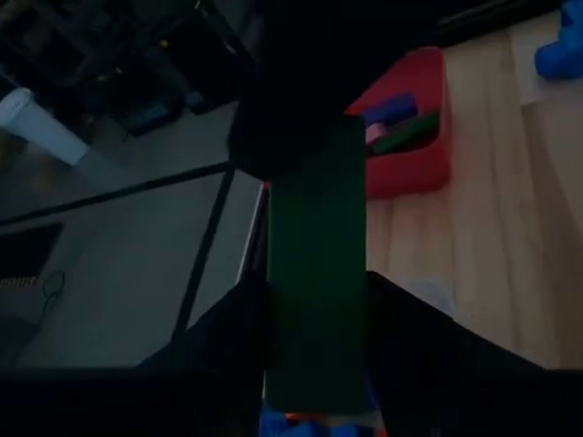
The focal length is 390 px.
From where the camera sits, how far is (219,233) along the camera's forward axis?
6.022ft

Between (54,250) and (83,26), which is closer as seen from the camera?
(54,250)

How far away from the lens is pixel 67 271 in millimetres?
2410

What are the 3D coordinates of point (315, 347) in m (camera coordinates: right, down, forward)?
(0.006, 0.031, 0.095)

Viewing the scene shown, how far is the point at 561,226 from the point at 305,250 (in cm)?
27.3

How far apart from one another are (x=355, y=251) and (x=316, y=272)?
11 millimetres

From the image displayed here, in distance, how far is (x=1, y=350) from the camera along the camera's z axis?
2.275m

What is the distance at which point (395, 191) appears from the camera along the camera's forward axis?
1.218 ft

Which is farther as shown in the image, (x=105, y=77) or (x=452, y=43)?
(x=105, y=77)

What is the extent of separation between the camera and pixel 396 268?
0.340m

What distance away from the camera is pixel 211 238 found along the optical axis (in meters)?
1.853

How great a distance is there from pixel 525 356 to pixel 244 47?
231.2cm

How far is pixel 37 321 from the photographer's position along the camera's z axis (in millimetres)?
2299

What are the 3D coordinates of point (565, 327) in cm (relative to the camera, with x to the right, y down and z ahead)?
(17.9, 7.1, 25.6)

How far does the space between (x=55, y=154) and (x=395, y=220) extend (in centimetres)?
343.4

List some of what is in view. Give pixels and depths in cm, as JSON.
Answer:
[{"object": "red bin", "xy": [415, 121], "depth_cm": 38.1}, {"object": "long dark green bar", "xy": [313, 219], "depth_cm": 9.8}]

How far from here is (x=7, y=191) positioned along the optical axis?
3776 mm

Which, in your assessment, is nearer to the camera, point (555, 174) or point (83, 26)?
point (555, 174)
